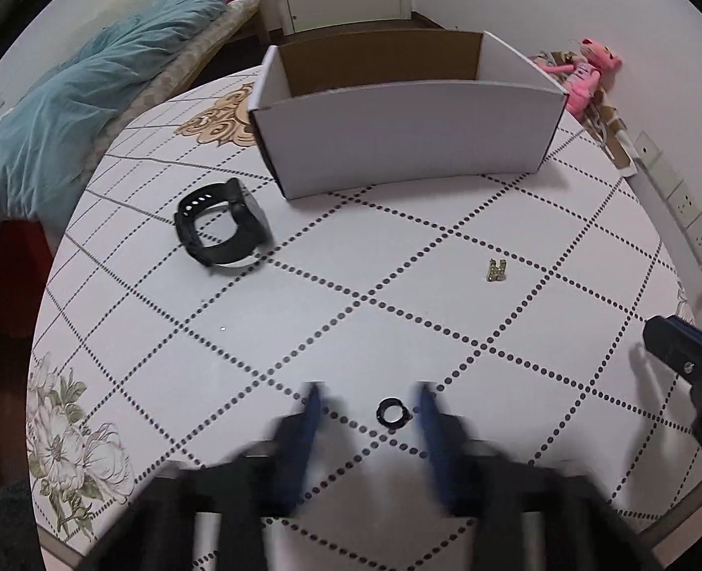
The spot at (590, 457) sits 100 millimeters from the camera.
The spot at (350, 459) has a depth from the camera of 120 millimeters.
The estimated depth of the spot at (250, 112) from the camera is 132 millimeters.
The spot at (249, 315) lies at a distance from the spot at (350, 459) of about 89 millimeters.
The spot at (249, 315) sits 158 millimeters from the camera.
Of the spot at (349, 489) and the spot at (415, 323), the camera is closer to the spot at (349, 489).
